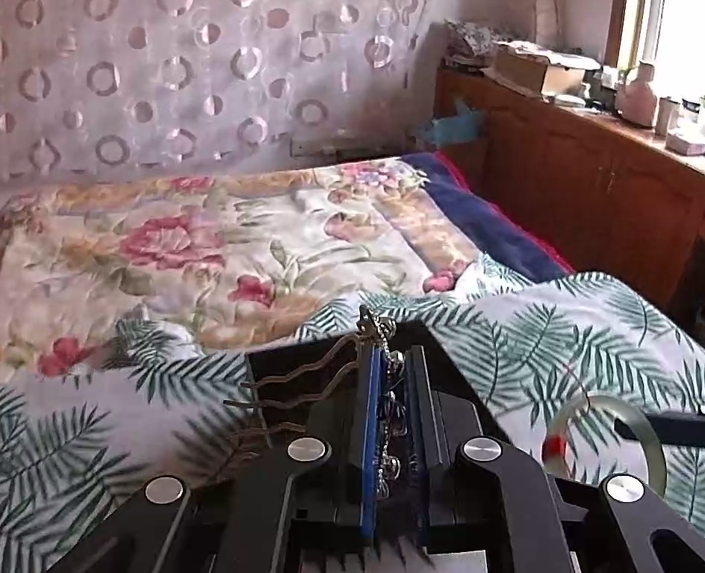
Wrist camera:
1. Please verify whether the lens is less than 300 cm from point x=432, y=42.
yes
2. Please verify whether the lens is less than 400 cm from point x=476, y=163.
yes
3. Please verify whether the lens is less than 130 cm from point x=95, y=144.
no
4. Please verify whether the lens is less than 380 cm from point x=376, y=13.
yes
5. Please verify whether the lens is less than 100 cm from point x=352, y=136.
no
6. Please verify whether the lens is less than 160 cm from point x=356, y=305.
yes
